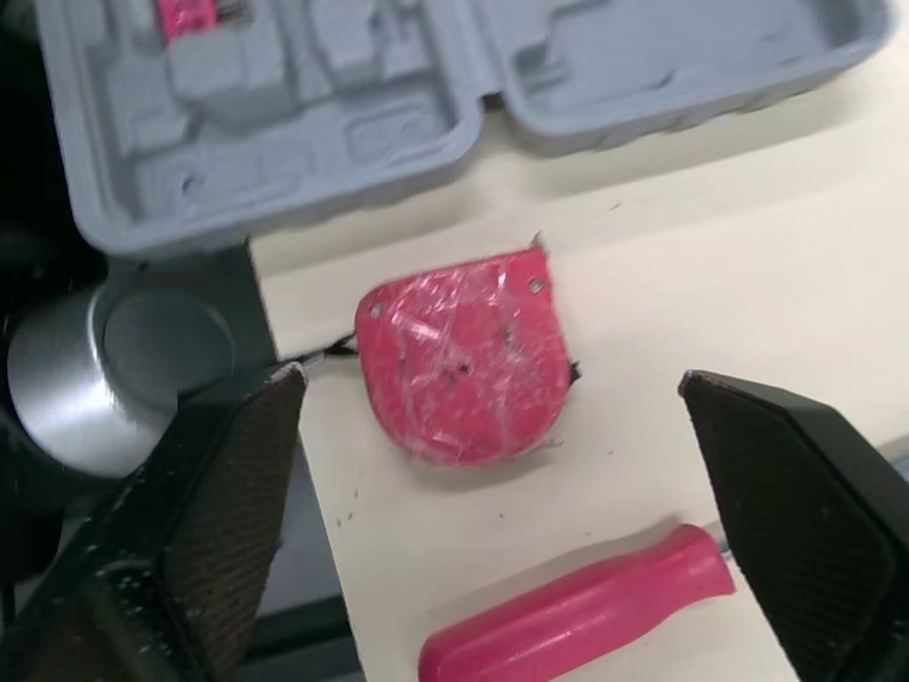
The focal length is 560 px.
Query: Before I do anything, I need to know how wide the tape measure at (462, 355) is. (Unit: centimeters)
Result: 5.5 cm
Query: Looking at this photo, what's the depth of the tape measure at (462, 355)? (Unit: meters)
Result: 0.148 m
